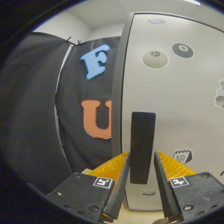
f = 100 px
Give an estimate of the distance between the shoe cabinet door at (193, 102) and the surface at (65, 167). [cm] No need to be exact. Approximately 116cm
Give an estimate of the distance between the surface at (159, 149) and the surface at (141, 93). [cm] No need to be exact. Approximately 11cm
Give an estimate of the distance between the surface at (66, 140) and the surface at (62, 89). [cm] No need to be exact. Approximately 53cm
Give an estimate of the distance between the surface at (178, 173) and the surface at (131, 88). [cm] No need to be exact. Approximately 15cm
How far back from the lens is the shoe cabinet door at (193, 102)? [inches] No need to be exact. Approximately 5in
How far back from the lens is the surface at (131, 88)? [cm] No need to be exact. Approximately 16cm
